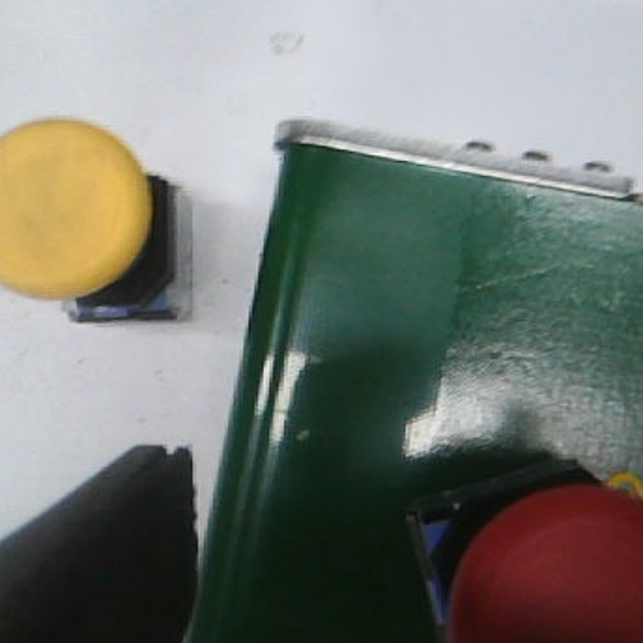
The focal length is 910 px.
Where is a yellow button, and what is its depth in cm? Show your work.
Location: (58, 195)
Edges: (57, 120), (57, 298)
Apparent size = 298 − 120 = 178 px
Physical size ≈ 3.7 cm
Distance from the camera = focal length × physical size / apparent size = 910 × 3.7 / 178 = 18.9 cm
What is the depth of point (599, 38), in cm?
28.4
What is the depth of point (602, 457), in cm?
20.2
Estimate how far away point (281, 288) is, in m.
0.201
